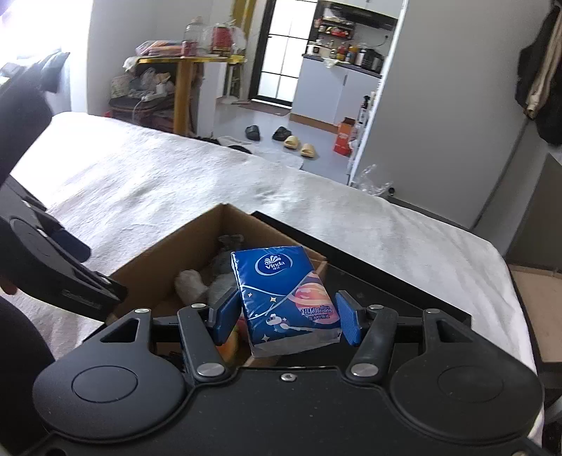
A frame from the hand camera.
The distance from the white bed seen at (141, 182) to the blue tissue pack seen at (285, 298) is 48.9 centimeters.
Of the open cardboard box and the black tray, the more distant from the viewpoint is the black tray.
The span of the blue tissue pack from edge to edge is 4.1 centimeters.
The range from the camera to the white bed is 47.5 centimeters.
